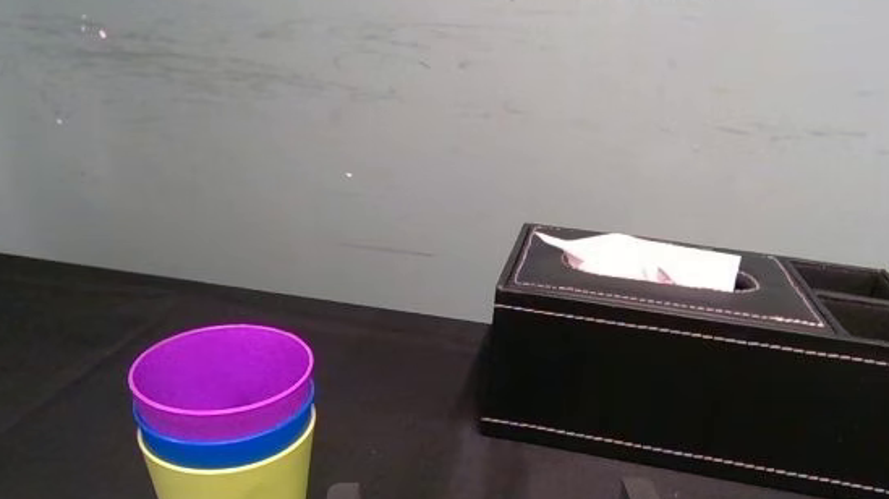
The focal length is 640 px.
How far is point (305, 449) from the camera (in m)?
0.237
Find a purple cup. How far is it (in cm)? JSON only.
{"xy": [225, 383], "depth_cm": 26.0}
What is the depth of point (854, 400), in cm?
31.9
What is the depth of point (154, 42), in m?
0.761
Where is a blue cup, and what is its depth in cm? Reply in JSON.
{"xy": [211, 456], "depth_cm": 20.9}
